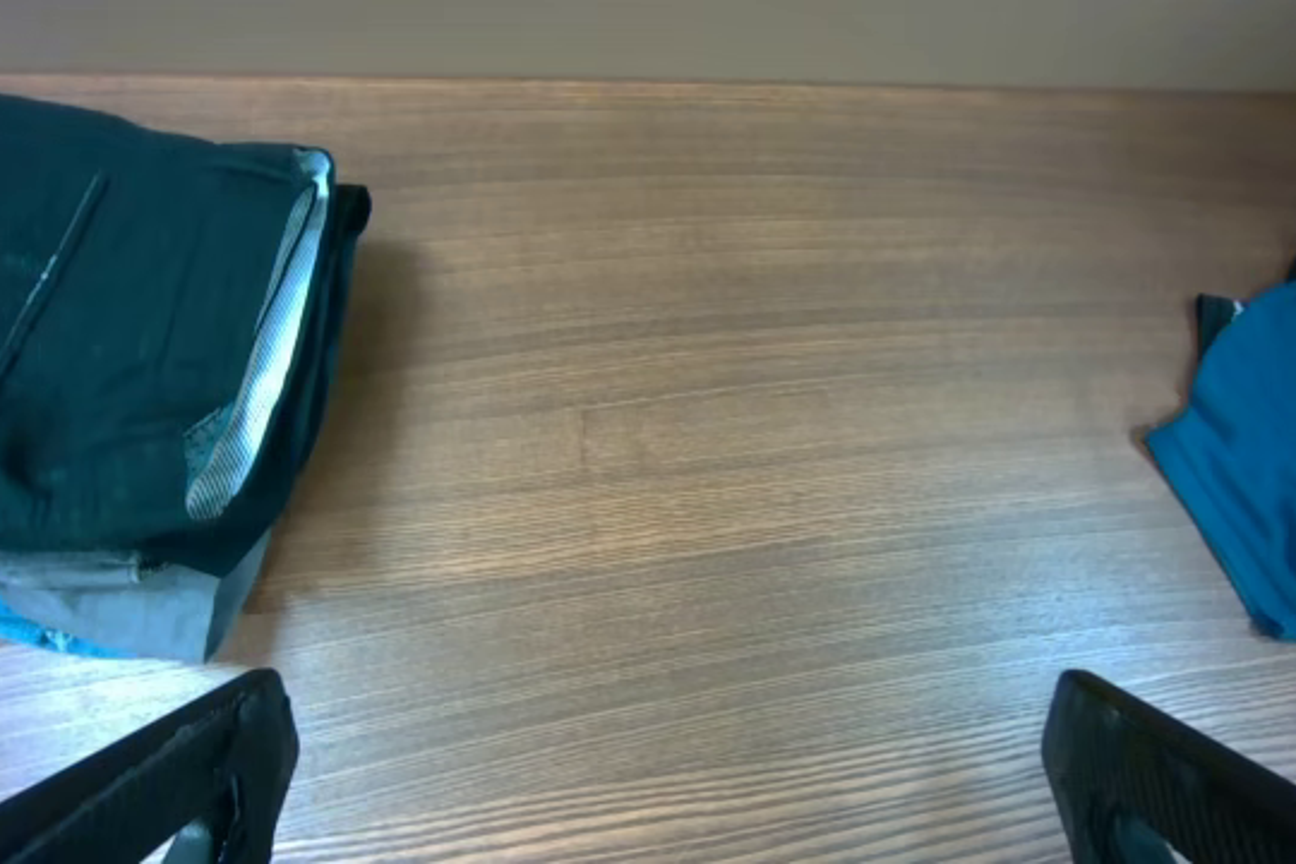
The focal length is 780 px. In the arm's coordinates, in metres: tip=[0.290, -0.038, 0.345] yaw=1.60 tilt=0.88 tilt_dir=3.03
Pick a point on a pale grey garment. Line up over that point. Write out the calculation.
Pale grey garment: pixel (164, 615)
Spot straight below the gripper: (561, 756)
Gap right in the image ≈ -0.190 m
Gap up in the image ≈ 0.057 m
Image right, in the arm's axes = (cos(yaw), sin(yaw)) = (cos(1.60), sin(1.60)) = (-0.029, 1.000)
Image up, in the arm's axes = (-sin(yaw), cos(yaw)) = (-1.000, -0.029)
Move = gap right * image right + gap up * image up = -0.190 * (-0.029, 1.000) + 0.057 * (-1.000, -0.029) = (-0.051, -0.192) m
New position = tip + move = (0.290, -0.038) + (-0.051, -0.192) = (0.239, -0.230) m
Distance to move = sqrt((-0.051)^2 + (-0.192)^2) = 0.199 m
Lined up already (within 0.02 m)? 0.199 >= 0.02, so no
